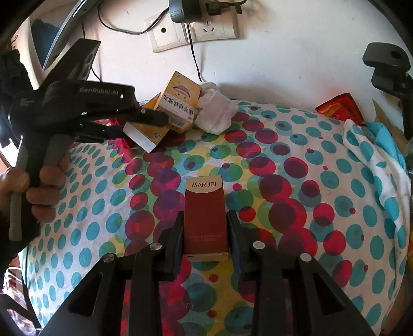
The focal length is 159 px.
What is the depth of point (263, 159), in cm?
16.3
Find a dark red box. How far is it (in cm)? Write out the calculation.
Location: (205, 219)
Edge pixels: (184, 217), (226, 216)
Apparent span = sqrt((226 - 184)^2 + (217 - 216)^2) = 42 px
Actual span ≈ 2.7 cm
Distance = focal length * actual span / apparent span = 159 * 2.7 / 42 = 10.2 cm
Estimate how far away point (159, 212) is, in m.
0.147
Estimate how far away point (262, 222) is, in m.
0.121
